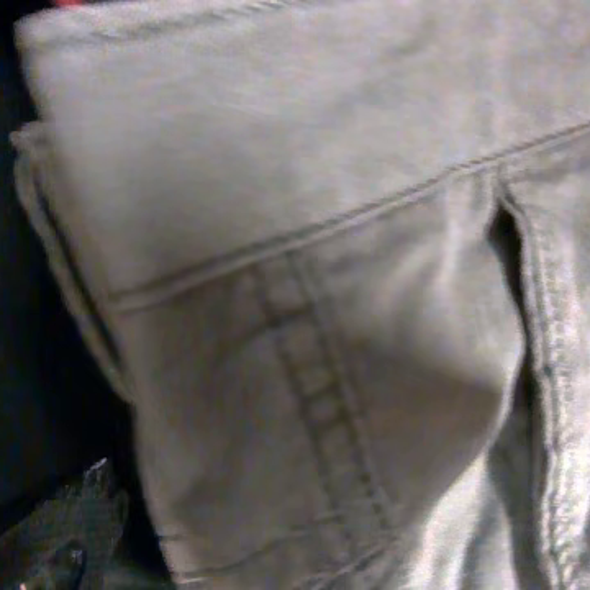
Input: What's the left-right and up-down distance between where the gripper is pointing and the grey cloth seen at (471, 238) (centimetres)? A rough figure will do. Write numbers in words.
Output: Two centimetres right and four centimetres up.
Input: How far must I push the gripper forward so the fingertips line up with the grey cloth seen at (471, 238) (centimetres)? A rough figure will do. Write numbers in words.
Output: Three centimetres.
